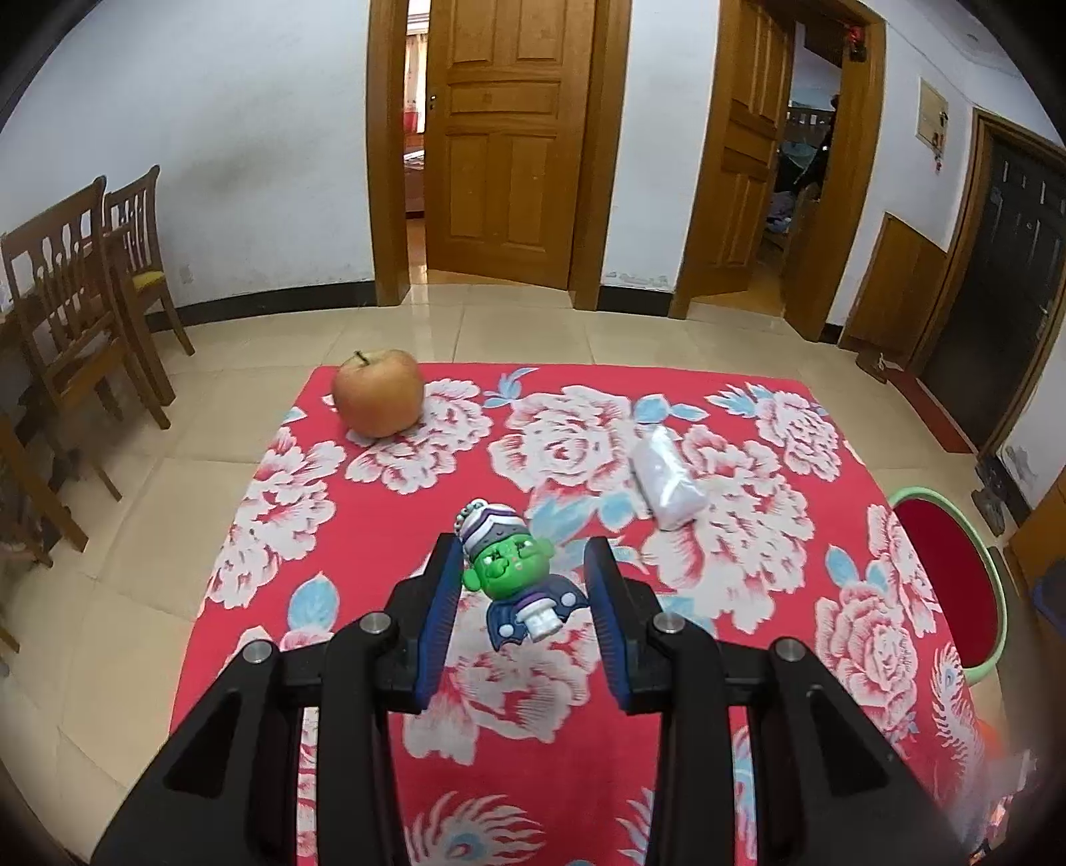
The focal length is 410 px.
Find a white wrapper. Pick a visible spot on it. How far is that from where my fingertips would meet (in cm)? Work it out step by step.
Where the fingertips would meet: at (527, 547), depth ≈ 13.1 cm
White wrapper: at (671, 491), depth ≈ 24.8 cm
Ahead = object depth - fingertip depth = 24.8 - 13.1 = 11.7 cm
Right of the fingertips ≈ 9.2 cm
Down from the fingertips ≈ -0.2 cm
Straight-line distance = √(ahead² + right² + down²) = √(11.7² + 9.2² + (-0.2)²) = 14.9 cm
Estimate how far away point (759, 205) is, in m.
1.850
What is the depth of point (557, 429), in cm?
32.5
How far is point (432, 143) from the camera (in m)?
1.584
